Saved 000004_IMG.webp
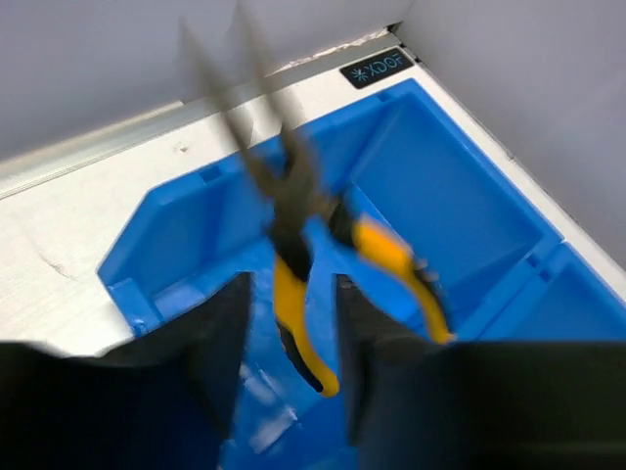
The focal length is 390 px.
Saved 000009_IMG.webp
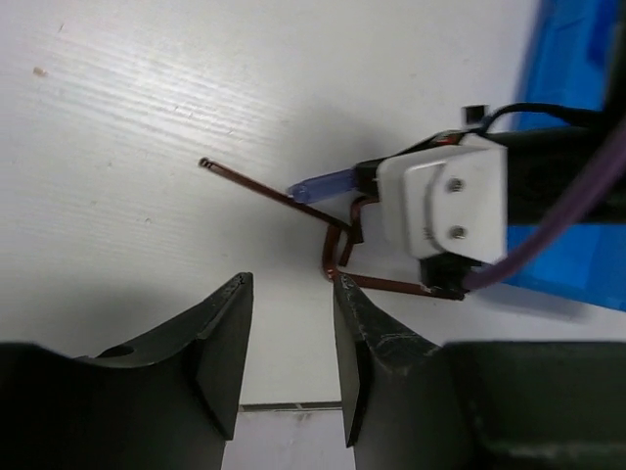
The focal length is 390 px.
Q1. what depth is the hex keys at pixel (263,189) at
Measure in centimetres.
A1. approx. 29.2cm

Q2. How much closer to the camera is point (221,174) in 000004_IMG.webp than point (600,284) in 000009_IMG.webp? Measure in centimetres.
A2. 30.5cm

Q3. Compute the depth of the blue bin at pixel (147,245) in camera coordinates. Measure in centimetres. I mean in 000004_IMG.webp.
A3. approx. 19.6cm

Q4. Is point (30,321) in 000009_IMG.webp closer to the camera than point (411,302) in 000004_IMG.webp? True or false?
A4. true

